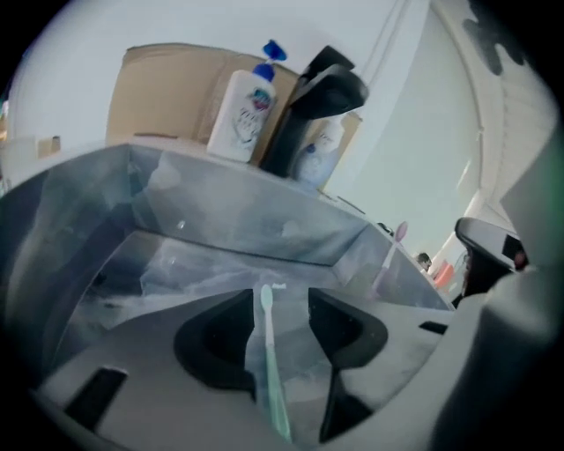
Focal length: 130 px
closer to camera (the point at (353, 178) vs the point at (204, 235)): the point at (204, 235)
distance from the point at (354, 269) to the point at (204, 235): 28.5 centimetres
closer to camera (the point at (321, 181) vs the point at (256, 325)): the point at (256, 325)
farther object (the point at (354, 269) | the point at (218, 117)): the point at (354, 269)
the point at (219, 240) depth (from camera): 20.0 centimetres
